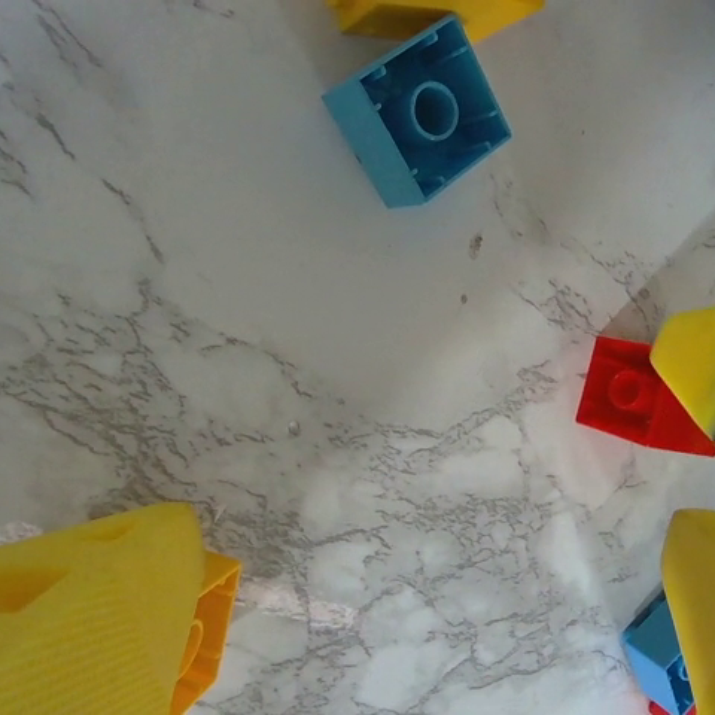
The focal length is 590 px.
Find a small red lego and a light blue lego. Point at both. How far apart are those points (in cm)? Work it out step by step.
Small red lego: pixel (629, 402), depth ≈ 19.5 cm
Light blue lego: pixel (420, 118), depth ≈ 13.9 cm
Offset in the image plane ≈ 10.0 cm
Depth offset = 19.5 − 13.9 = 5.6 cm
Straight-line distance = √(offset in the image plane² + depth offset²) = √(10.0² + 5.6²) = 11.5 cm
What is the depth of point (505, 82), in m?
0.17
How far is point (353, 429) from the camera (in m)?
0.16
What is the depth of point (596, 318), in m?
0.20
